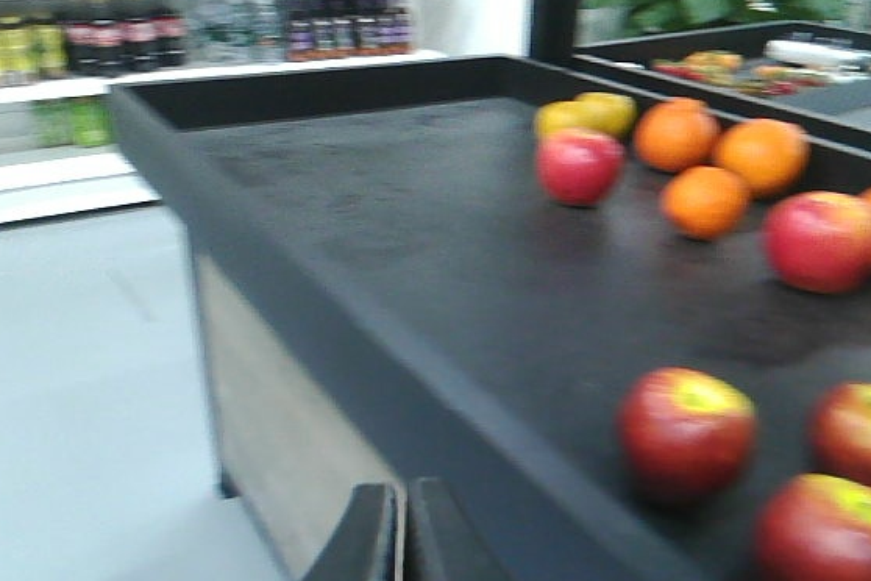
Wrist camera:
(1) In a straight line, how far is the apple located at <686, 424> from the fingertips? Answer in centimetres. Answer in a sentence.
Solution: The Euclidean distance from the gripper fingertips to the apple located at <686, 424> is 37.2 cm.
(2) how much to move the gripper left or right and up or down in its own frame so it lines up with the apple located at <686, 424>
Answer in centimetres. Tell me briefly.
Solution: The gripper should go 17.1 cm right and 13.3 cm down.
